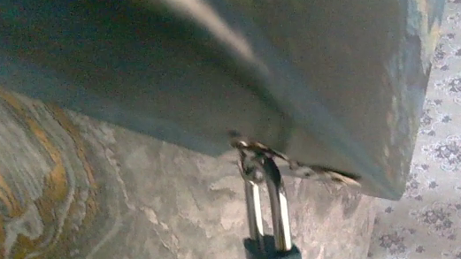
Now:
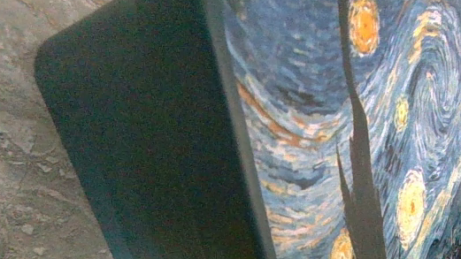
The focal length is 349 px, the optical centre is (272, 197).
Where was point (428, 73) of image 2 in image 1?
out of view
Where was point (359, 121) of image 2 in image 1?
out of view
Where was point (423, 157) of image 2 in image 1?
out of view
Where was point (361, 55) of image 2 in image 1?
out of view
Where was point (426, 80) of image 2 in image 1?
out of view
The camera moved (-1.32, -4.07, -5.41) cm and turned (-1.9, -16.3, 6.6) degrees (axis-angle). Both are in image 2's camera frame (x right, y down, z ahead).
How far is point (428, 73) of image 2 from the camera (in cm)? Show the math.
Match in image 1: out of view, so can't triangulate
Depth by eye ≈ 9.5 cm
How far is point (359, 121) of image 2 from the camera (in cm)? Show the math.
Match in image 1: out of view, so can't triangulate
Depth by eye ≈ 7.1 cm
